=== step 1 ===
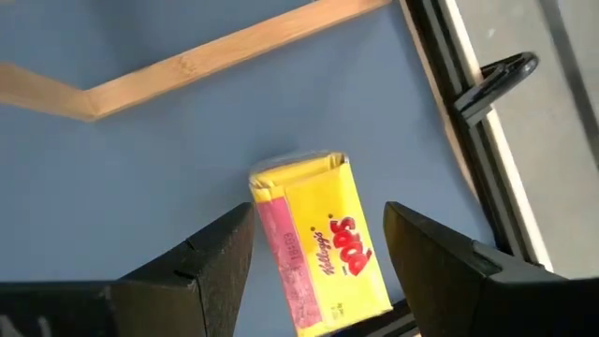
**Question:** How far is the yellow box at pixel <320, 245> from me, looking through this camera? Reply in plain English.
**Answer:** Estimated at 0.132 m.

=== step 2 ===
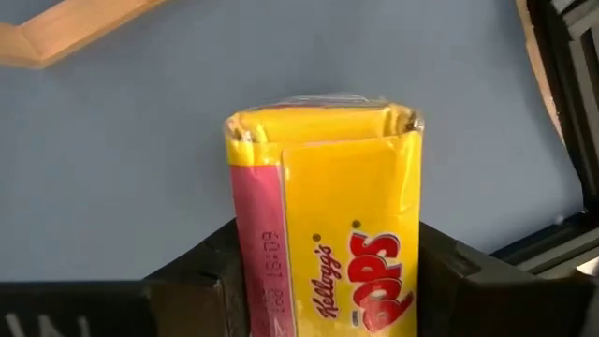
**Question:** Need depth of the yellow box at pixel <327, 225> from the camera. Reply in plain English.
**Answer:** Around 0.064 m.

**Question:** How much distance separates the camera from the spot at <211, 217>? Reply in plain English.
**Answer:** I'd estimate 0.202 m.

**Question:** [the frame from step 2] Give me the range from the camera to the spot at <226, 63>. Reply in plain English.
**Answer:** It's roughly 0.181 m from the lens.

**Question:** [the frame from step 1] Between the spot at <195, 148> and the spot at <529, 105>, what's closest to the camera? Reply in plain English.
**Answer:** Pretty sure it's the spot at <195, 148>.

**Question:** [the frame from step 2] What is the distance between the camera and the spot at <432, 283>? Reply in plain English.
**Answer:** Somewhere near 0.068 m.

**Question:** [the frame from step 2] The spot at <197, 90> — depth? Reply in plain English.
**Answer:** I'd say 0.183 m.

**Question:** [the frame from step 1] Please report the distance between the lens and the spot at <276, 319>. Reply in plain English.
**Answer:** Roughly 0.259 m from the viewpoint.

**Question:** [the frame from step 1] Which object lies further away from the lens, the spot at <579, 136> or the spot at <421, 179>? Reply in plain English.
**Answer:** The spot at <579, 136> is the more distant one.

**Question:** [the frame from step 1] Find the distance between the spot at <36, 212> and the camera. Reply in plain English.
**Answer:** 0.227 m from the camera.

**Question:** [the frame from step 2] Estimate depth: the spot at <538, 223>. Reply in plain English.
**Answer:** It's about 0.221 m away.

